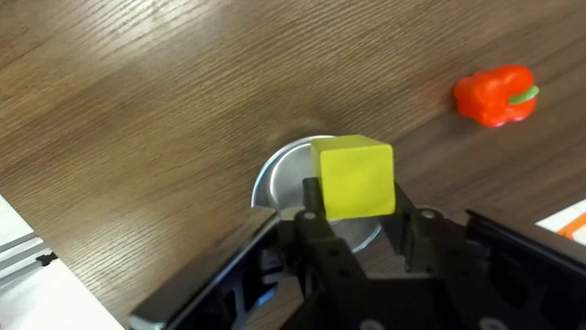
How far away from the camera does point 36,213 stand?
1.073ft

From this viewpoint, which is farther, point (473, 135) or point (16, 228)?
point (16, 228)

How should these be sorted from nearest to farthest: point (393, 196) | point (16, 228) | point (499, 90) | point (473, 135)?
point (393, 196) < point (499, 90) < point (473, 135) < point (16, 228)

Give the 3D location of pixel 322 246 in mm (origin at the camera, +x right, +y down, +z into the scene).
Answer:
(8, 24, 102)

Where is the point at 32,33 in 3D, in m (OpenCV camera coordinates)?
(-0.219, -0.111, 0.280)

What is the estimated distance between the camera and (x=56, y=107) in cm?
29.8

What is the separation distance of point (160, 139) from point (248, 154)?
82 millimetres

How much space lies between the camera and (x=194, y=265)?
0.326 feet

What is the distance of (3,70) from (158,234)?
0.194 metres

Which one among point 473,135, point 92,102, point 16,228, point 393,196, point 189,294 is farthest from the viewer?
point 16,228

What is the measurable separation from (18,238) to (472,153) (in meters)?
1.263

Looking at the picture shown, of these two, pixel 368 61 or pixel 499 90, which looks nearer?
pixel 499 90

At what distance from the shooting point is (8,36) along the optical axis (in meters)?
0.280

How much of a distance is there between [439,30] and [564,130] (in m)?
0.169

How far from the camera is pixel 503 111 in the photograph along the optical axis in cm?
26.1

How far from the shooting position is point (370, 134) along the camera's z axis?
1.061 feet

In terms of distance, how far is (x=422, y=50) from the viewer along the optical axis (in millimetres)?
304

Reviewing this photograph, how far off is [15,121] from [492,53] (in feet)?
1.425

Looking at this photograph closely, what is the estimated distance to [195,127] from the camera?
0.310 meters

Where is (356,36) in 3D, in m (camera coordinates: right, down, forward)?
(0.054, -0.114, 0.297)

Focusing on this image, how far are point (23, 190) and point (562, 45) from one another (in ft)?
1.712

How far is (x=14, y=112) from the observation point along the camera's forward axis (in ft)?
0.976

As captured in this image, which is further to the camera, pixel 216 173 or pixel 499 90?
pixel 216 173
